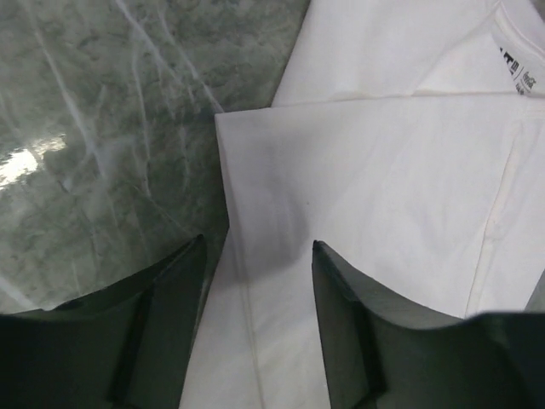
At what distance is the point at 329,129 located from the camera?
0.156m

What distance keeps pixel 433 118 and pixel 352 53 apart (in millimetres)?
64

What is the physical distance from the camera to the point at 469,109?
0.205 meters

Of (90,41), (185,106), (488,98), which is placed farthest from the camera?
(488,98)

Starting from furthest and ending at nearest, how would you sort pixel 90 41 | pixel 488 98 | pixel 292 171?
pixel 488 98
pixel 292 171
pixel 90 41

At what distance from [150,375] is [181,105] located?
96 millimetres

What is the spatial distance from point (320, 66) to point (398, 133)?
5.6 centimetres

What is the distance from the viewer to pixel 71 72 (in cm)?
11.1

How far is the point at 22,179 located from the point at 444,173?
20.9 cm

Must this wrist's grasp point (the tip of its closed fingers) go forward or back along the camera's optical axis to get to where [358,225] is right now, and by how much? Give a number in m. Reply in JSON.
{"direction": "forward", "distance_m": 0.027}

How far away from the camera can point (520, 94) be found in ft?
0.738

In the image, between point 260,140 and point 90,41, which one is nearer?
point 90,41

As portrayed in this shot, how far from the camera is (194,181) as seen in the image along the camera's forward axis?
0.141 m

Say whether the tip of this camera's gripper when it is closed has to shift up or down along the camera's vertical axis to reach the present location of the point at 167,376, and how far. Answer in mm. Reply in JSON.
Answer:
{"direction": "down", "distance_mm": 31}

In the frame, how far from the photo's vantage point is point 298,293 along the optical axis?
17.1 cm

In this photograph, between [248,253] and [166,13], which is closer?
[166,13]

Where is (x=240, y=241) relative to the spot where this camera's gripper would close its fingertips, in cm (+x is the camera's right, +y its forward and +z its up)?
(-0.8, 0.3, 0.2)

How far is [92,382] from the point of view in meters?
0.061

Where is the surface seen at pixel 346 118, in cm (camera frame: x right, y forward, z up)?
(3.5, 15.8, 4.2)

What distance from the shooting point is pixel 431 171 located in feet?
0.629

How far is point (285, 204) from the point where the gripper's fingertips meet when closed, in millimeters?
24

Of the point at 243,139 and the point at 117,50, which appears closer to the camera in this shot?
the point at 117,50

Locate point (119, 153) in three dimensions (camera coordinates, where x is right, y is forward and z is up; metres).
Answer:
(-0.057, 0.125, 0.020)

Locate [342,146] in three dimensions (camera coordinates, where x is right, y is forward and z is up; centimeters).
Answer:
(3.4, 16.1, 2.9)

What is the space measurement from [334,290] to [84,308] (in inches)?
2.47

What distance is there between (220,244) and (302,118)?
0.222 feet

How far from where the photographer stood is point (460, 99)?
19.7cm
